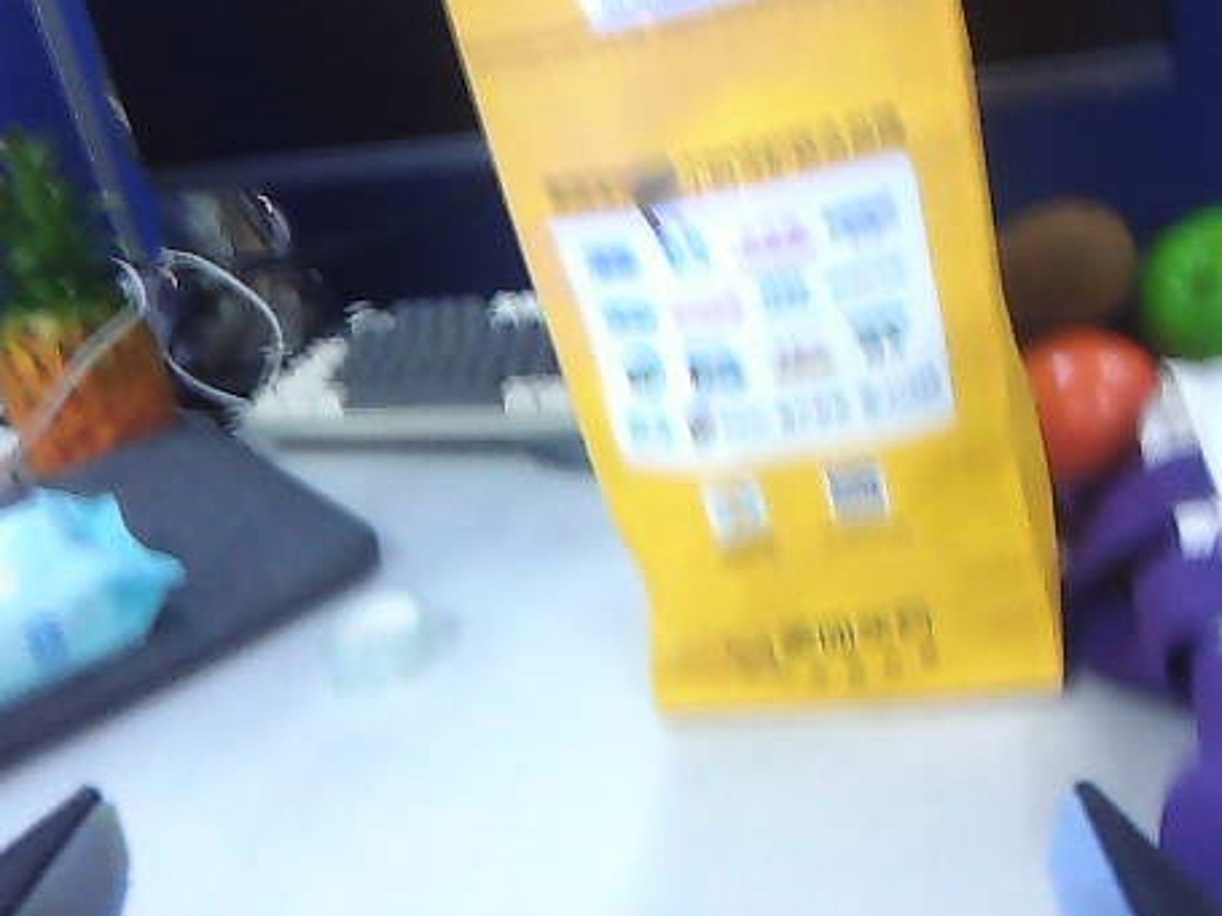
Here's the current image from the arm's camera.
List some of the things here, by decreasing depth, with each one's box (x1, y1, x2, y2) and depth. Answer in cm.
- computer keyboard: [242, 293, 577, 443]; 77.0 cm
- brown kiwi: [999, 199, 1139, 338]; 53.3 cm
- red tomato: [1026, 328, 1158, 486]; 51.1 cm

